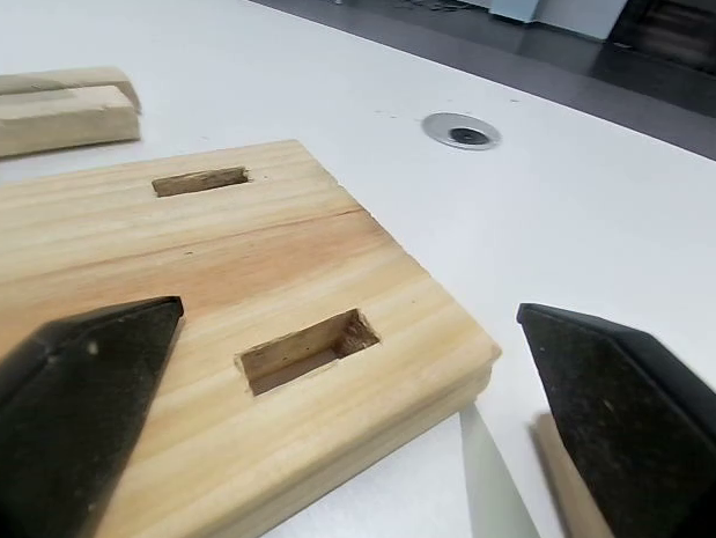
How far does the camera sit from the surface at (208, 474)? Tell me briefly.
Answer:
It's 2.7 in away.
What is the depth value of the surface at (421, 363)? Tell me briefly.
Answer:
Somewhere near 3.7 in.
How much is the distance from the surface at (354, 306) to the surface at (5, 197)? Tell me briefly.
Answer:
5.0 in or so.
